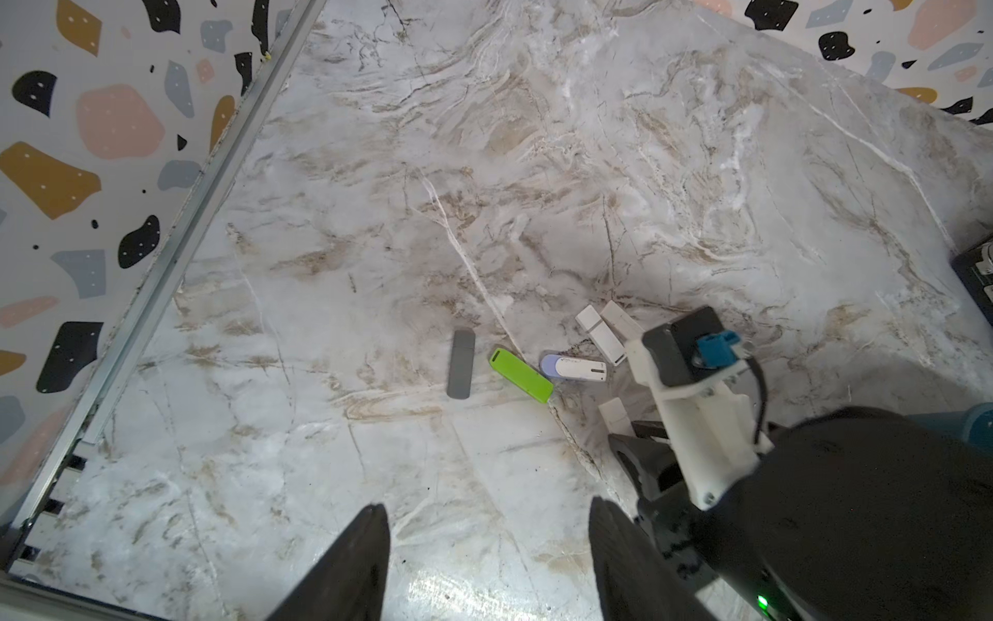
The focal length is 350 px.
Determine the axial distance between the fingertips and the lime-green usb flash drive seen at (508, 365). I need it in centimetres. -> That'd be 18.3 cm.
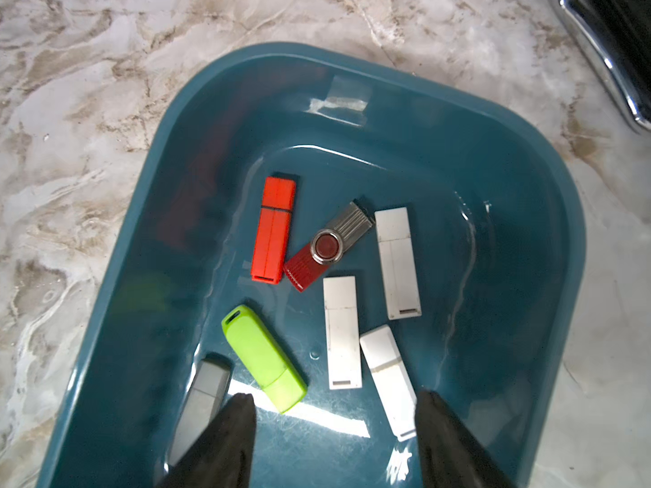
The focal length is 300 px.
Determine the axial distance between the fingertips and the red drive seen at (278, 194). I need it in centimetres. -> That'd be 9.8 cm.
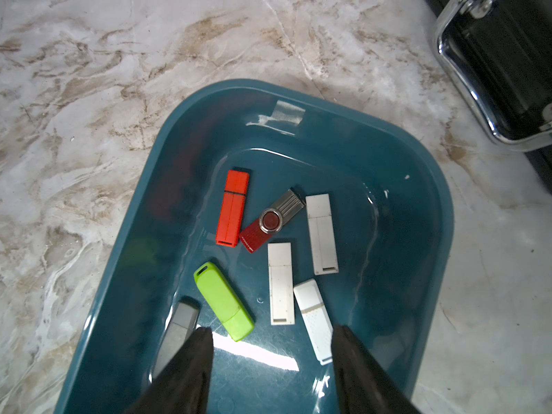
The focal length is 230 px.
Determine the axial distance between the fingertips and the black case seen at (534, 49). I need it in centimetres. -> That'd be 10.6 cm.
